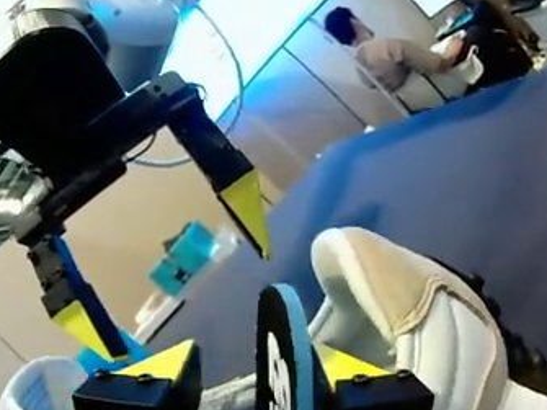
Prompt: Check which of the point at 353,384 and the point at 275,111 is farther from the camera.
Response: point at 275,111

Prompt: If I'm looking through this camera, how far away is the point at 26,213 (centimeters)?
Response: 16

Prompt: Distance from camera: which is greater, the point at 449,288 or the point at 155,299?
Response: point at 155,299

